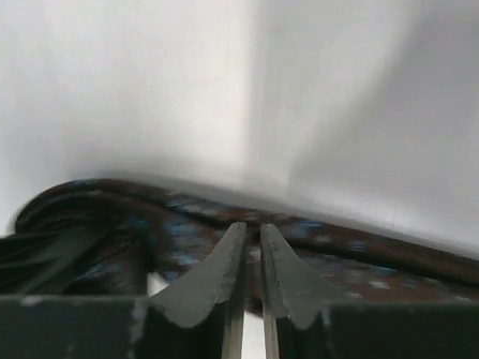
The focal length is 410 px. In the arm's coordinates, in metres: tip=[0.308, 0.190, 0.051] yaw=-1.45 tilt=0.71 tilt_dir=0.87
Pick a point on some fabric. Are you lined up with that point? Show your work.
Fabric: at (166, 232)
Where the gripper would land if lowered vertically: (296, 199)
Gap right in the image ≈ -0.067 m
Gap up in the image ≈ -0.026 m
Image right, in the arm's axes = (cos(yaw), sin(yaw)) = (cos(-1.45), sin(-1.45)) = (0.121, -0.993)
Image up, in the arm's axes = (-sin(yaw), cos(yaw)) = (0.993, 0.121)
Move = gap right × image right + gap up × image up = -0.067 × (0.121, -0.993) + (-0.026) × (0.993, 0.121) = (-0.034, 0.063) m
Target = tip + move = (0.308, 0.190) + (-0.034, 0.063) = (0.274, 0.253) m
Length of the move = √((-0.034)² + 0.063²) = 0.072 m
Lined up (within 0.02 m)? 0.072 ≥ 0.02, so no
